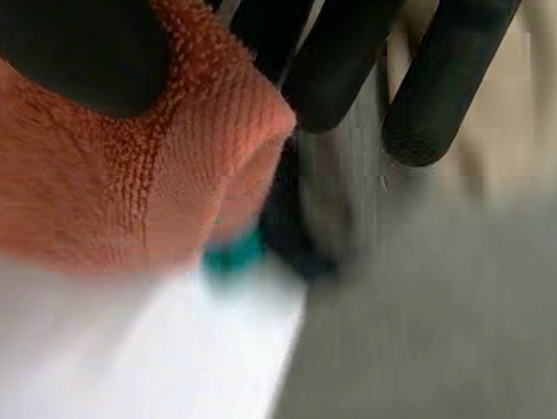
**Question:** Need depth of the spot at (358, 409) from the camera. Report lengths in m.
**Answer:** 1.033 meters

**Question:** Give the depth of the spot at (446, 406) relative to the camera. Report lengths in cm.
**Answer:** 96.8 centimeters

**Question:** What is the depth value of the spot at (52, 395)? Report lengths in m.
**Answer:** 0.227 meters

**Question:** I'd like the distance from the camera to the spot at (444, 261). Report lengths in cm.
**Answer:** 81.5 centimeters

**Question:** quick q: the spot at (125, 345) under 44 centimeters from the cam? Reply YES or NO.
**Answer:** YES

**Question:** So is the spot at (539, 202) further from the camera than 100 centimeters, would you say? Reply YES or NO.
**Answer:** NO

